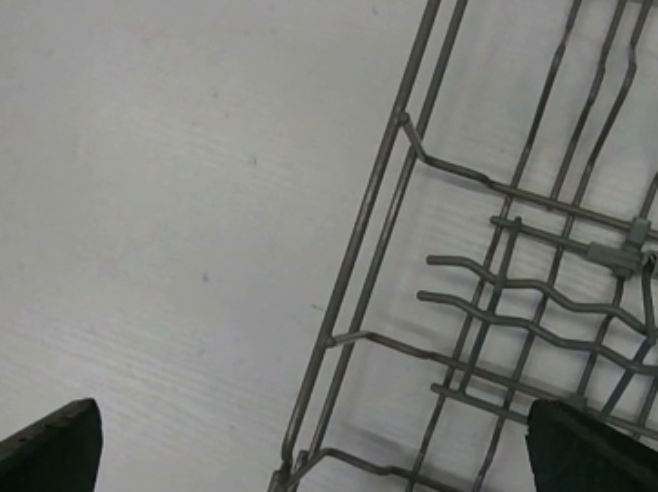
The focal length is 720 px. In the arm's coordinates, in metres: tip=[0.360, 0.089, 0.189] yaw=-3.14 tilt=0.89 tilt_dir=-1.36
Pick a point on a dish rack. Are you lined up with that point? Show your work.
Dish rack: at (628, 222)
Going straight down, the gripper lands at: (416, 364)
Offset right in the picture: about 0.094 m
Offset up in the picture: about 0.063 m
Picture right, in the arm's axes = (cos(yaw), sin(yaw)) = (cos(-3.14), sin(-3.14)) = (-1.000, -0.002)
Picture up, in the arm's axes = (-sin(yaw), cos(yaw)) = (0.002, -1.000)
Move = offset right * picture right + offset up * picture up = 0.094 * (-1.000, -0.002) + 0.063 * (0.002, -1.000) = (-0.094, -0.063) m
Goal = tip + move = (0.360, 0.089) + (-0.094, -0.063) = (0.266, 0.026) m
Length of the move = sqrt((-0.094)^2 + (-0.063)^2) = 0.113 m
Lined up (within 0.02 m)? 0.113 >= 0.02, so no
